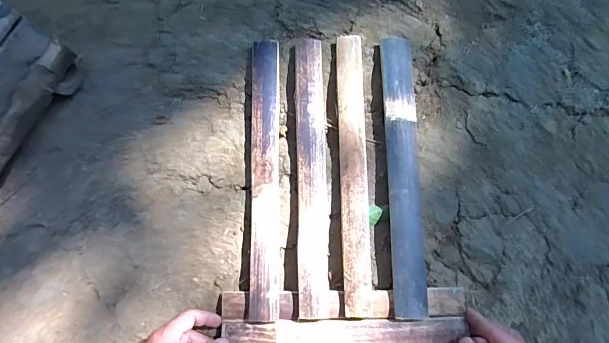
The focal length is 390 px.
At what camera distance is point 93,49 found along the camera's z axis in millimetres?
544

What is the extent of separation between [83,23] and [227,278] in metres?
0.41

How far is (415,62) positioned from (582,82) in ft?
0.73

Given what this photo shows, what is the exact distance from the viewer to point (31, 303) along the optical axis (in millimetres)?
486

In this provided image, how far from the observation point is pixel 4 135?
0.47m

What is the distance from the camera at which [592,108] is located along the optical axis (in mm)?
522

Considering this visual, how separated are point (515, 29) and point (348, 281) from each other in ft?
1.36

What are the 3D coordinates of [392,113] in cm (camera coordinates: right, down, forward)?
(11.1, -7.4, 50.1)

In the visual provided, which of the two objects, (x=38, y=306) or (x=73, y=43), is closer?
(x=38, y=306)

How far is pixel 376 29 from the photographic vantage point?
54.0 cm

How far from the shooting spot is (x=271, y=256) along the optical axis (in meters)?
0.47

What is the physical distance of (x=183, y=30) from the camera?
0.56 meters

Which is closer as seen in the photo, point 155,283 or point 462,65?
point 155,283

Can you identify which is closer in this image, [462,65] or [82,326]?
[82,326]

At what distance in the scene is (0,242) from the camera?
50.3 cm

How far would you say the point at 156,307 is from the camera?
0.48 m

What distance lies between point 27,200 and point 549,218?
0.67 metres

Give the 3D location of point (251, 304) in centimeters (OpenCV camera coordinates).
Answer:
(-6.1, 15.4, 45.6)

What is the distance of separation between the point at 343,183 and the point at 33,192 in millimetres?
402

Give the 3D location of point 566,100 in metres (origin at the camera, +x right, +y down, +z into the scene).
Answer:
(0.349, -0.095, 0.526)

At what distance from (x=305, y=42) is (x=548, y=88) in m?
0.33
